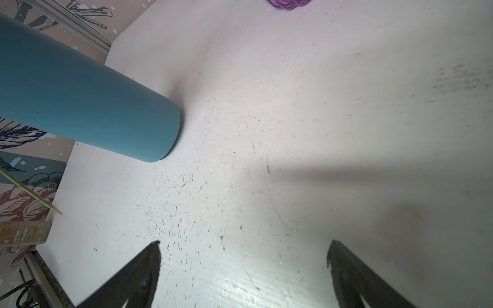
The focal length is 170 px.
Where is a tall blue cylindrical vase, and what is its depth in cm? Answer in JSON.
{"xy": [64, 94], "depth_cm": 16.4}
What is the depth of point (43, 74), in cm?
15.2
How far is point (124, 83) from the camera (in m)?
0.21
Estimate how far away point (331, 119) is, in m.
0.15
